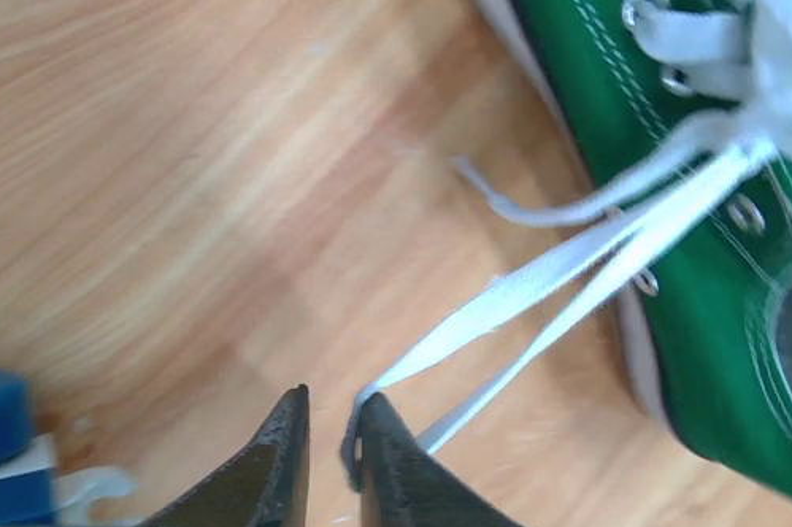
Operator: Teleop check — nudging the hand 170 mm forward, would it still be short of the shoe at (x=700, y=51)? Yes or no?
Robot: No
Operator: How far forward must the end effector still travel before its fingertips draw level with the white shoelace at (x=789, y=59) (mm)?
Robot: Approximately 58 mm
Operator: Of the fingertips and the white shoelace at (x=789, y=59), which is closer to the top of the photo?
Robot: The white shoelace at (x=789, y=59)
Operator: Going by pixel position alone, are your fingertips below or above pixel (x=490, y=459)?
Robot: Above
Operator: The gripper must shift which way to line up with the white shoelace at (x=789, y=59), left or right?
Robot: Right
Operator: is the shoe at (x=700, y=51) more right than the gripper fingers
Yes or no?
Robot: Yes
